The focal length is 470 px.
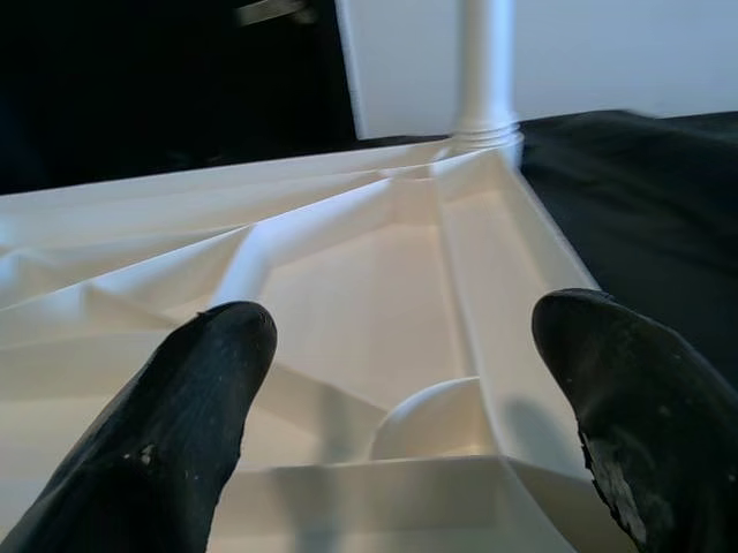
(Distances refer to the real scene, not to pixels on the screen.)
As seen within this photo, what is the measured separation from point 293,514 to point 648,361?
102mm

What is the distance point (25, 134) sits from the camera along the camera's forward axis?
0.842 meters

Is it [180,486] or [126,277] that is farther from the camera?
[126,277]

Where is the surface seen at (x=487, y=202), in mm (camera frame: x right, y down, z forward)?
(78, -44, 306)

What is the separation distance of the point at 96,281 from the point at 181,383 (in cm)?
20.9

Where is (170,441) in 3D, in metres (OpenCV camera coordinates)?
(-0.025, 0.022, 0.060)

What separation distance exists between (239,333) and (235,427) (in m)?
0.016

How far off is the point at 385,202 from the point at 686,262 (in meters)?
0.166

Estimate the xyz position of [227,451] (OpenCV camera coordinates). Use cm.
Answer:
(-2.3, 3.0, 7.8)

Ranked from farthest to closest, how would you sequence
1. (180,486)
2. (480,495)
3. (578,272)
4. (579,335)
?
(578,272), (480,495), (579,335), (180,486)

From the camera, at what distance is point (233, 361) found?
81 millimetres

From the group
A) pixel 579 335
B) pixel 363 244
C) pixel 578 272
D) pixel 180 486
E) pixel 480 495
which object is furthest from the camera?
pixel 363 244

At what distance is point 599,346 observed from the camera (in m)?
0.079

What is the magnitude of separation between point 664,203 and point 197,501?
0.995ft

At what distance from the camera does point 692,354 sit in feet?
0.219

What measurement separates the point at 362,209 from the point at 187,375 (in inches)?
9.06

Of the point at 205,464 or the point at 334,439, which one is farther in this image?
the point at 334,439

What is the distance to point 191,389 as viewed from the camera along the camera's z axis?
67mm

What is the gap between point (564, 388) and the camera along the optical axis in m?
0.090

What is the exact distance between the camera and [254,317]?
0.094 metres

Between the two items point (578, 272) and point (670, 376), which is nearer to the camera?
point (670, 376)

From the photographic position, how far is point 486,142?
0.318 meters

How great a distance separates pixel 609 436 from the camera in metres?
0.075
